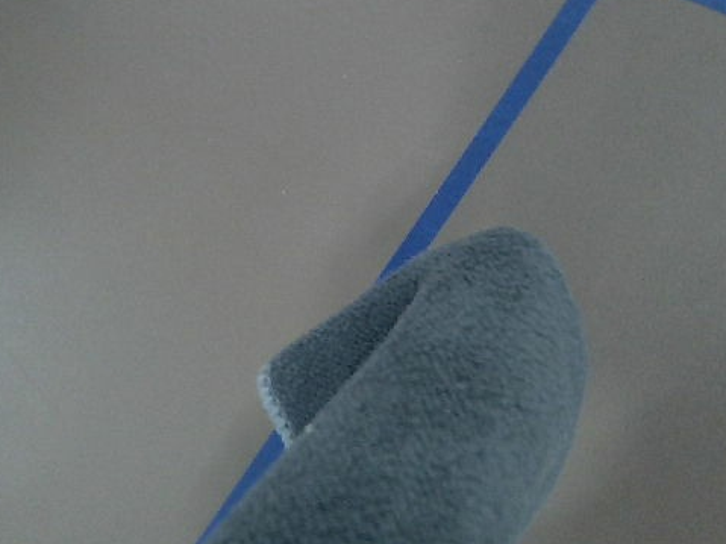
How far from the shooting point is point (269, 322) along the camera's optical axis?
29.3cm

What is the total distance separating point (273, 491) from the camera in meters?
0.128

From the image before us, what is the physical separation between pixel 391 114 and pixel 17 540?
0.830 ft

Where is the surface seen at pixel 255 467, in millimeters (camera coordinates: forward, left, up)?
(285, 44, -79)

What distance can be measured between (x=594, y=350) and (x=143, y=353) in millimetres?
188

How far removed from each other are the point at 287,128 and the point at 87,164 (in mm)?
106

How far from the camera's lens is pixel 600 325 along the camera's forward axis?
255 mm

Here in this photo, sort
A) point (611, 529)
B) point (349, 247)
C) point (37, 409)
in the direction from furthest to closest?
point (37, 409) → point (349, 247) → point (611, 529)

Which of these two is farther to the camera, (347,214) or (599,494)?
(347,214)

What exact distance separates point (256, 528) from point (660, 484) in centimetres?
16.8

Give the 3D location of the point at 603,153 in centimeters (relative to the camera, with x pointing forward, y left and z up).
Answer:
(26.3, -8.9, 4.4)

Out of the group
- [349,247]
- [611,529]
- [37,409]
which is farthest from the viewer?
[37,409]

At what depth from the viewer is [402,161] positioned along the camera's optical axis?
286 mm

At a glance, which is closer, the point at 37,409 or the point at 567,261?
the point at 567,261

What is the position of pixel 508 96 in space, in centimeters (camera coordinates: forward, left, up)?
(27.7, -5.7, 6.9)

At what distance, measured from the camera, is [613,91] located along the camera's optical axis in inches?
10.46

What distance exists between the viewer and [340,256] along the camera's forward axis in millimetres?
288

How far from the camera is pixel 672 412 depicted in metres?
0.243

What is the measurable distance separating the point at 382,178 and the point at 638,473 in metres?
0.144

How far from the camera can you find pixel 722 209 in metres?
0.249

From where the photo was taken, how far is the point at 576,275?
0.850 feet

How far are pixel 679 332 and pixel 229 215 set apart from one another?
18.4 cm
